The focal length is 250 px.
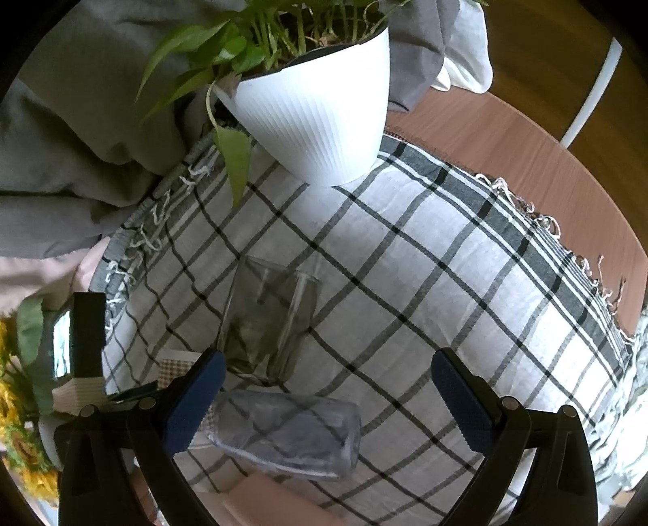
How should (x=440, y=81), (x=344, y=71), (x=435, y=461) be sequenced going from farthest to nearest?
(x=440, y=81)
(x=435, y=461)
(x=344, y=71)

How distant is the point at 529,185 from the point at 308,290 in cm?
27.5

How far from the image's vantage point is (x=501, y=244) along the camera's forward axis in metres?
0.196

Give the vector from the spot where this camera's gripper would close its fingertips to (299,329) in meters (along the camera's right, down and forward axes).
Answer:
(-0.024, 0.005, 0.066)

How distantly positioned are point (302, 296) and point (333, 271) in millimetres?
52

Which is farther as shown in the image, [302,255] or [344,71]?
[302,255]

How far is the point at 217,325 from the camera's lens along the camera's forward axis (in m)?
0.242

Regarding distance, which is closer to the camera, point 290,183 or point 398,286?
point 398,286

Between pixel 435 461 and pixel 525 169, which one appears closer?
pixel 435 461

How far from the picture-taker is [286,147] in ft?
0.584

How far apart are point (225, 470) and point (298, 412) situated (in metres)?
0.165

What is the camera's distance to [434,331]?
196 mm

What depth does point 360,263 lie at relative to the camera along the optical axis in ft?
0.733

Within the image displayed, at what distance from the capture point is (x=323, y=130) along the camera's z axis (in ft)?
0.512

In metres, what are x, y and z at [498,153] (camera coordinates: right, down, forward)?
(0.205, -0.149, 0.219)

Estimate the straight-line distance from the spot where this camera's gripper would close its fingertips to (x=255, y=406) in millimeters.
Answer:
87

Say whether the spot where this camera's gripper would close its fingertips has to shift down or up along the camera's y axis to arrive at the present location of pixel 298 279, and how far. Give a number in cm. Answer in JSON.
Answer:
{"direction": "up", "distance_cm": 3.5}

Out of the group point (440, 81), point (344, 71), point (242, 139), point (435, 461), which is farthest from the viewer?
point (440, 81)

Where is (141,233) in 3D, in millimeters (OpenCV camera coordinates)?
(-250, -59, 264)

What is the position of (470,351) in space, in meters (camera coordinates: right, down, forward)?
(0.125, 0.065, 0.184)

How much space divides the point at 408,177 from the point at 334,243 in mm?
103

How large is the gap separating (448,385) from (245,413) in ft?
0.466

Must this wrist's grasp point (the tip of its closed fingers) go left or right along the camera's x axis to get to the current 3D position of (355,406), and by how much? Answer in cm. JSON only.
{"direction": "right", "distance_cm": 2.0}

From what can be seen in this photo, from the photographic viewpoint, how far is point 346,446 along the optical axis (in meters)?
0.142

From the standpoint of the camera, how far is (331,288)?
0.736 ft

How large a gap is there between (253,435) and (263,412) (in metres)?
0.020

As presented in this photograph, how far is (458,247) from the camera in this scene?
20.6cm
